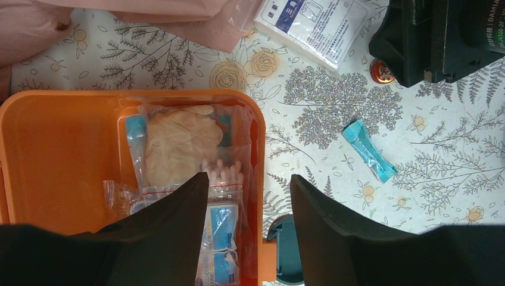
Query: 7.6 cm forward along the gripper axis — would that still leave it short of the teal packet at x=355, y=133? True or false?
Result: true
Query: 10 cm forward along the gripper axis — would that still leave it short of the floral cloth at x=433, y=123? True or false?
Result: true
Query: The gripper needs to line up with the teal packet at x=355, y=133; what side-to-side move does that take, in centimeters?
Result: right: 11.1
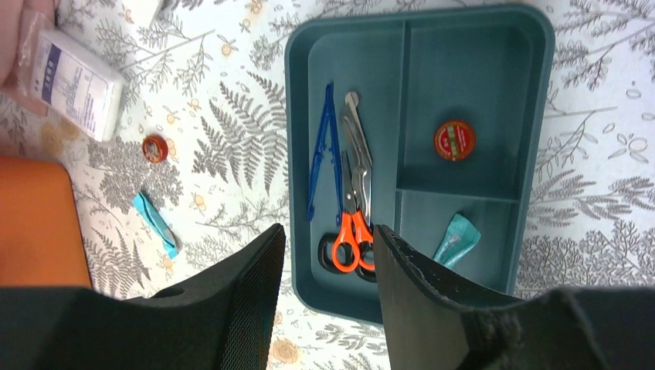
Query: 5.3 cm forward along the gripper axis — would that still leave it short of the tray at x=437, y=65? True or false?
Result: true
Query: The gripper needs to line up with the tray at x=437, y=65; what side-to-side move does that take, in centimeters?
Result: right: 7.0
